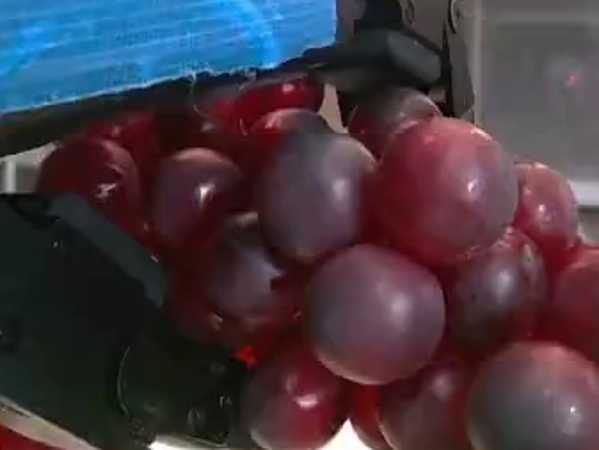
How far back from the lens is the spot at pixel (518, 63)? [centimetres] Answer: 147.8 centimeters.
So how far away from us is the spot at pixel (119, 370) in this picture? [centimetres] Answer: 10.4 centimeters.
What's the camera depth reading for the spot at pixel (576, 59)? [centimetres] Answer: 143.6 centimeters.
